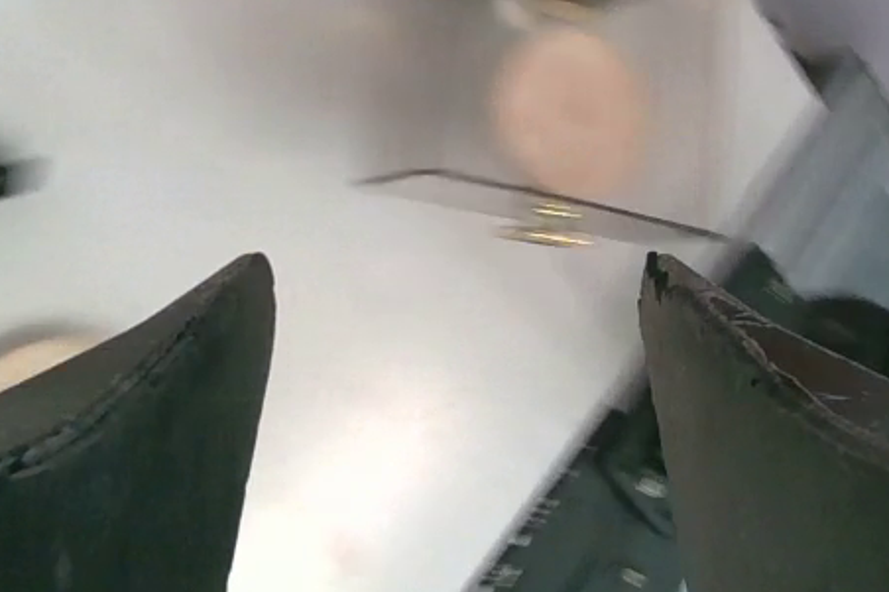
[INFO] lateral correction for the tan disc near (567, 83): Right: 5.4 cm.
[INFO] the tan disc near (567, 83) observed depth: 42.5 cm.
